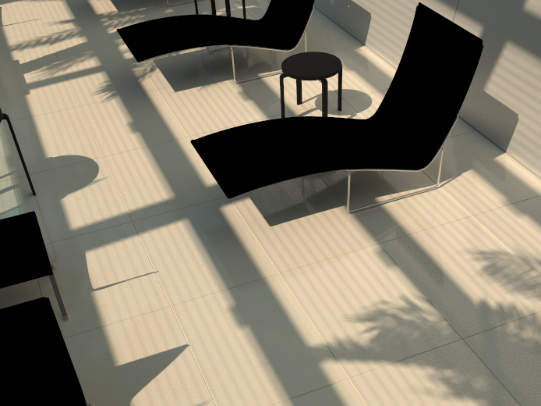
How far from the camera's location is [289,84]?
756 centimetres

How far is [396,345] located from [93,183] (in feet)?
10.5

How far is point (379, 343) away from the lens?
430 cm

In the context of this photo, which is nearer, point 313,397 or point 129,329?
point 313,397

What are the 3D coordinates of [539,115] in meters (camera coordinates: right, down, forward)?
(2.21, -0.70, 5.83)

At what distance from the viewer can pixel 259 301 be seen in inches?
186

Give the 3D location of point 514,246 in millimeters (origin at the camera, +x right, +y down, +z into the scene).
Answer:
(1818, 317, 5077)

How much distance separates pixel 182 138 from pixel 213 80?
125cm

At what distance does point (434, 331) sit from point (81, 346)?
7.67 ft

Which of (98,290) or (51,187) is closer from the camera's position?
(98,290)

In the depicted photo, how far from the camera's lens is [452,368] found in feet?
13.4

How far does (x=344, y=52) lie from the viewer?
26.8ft

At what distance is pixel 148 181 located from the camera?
6.12 meters

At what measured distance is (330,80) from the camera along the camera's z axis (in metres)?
7.59

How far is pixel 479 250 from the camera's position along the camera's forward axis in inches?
199

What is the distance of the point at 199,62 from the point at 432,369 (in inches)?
201

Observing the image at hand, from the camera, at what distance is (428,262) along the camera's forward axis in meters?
4.97

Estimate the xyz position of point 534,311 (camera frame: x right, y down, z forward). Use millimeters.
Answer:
(1766, 713, 4474)

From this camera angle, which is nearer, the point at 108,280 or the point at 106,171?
the point at 108,280

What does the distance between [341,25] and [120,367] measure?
5.77m

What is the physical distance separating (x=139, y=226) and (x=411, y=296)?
2.26 meters

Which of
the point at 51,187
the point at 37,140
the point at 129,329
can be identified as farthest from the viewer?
the point at 37,140

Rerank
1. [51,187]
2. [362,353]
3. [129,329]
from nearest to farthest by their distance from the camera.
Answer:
[362,353]
[129,329]
[51,187]
